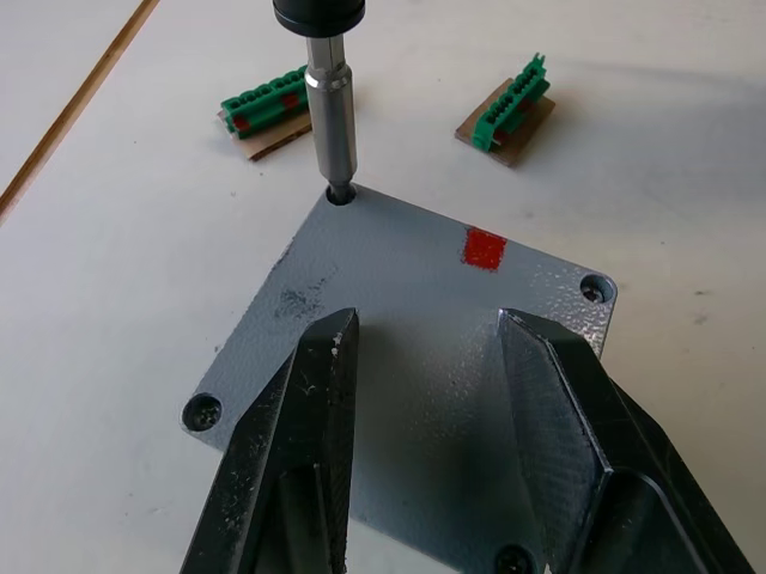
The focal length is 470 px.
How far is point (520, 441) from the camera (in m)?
0.088
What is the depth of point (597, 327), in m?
0.103
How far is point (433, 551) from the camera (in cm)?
8.1
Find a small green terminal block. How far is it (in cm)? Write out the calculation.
Position in the image: (506, 114)
Endpoints: (501, 94), (525, 115)
Span in the image = sqrt((525 - 501)^2 + (115 - 94)^2) = 32 px
Real span ≈ 1.3 cm
Depth = focal length * real span / span in the image = 470 * 1.3 / 32 = 19.1 cm
